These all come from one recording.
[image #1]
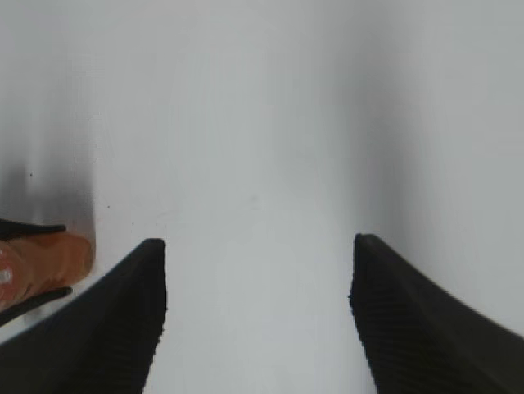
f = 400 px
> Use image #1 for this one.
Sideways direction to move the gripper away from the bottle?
Right
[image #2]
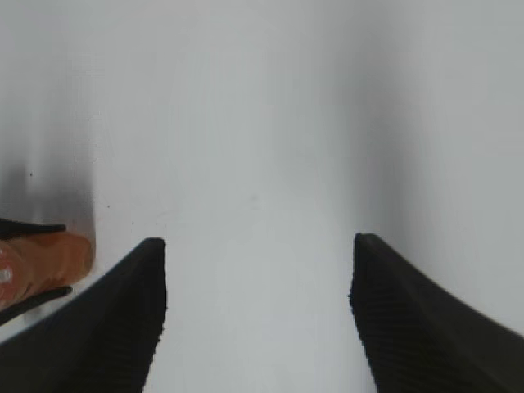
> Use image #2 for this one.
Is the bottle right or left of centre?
Left
